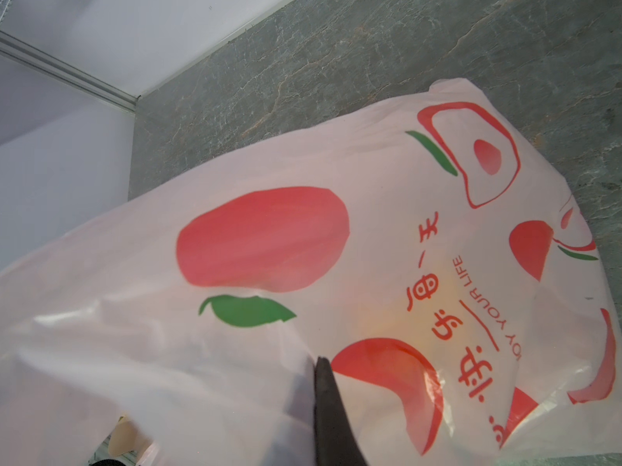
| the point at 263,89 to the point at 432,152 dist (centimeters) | 38.2 |
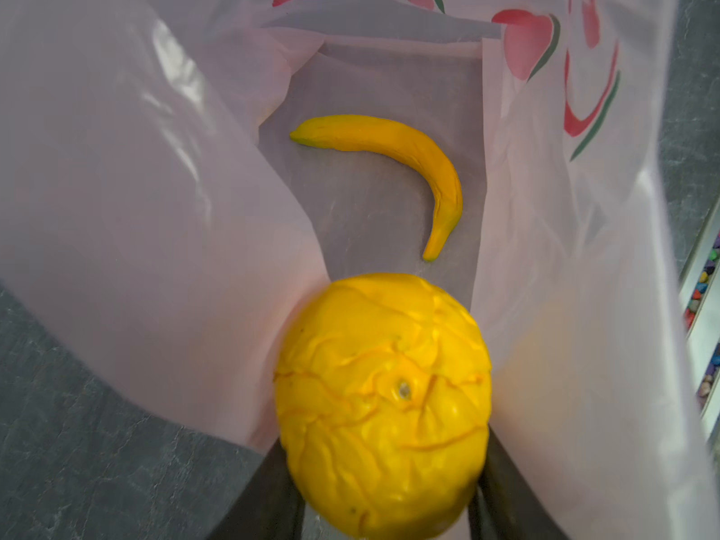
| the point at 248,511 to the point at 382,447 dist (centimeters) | 2.9 |
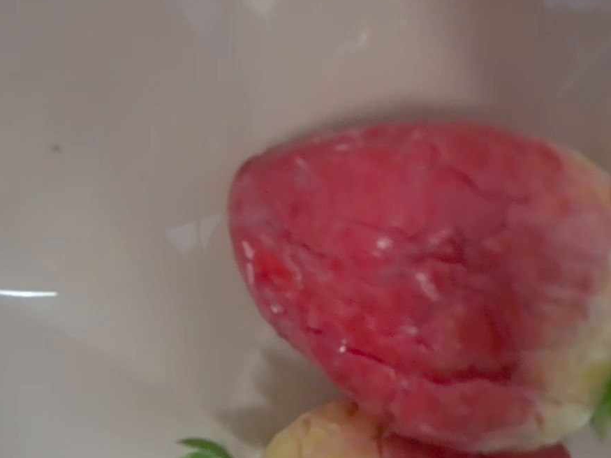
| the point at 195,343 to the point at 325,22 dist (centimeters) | 6.2 |
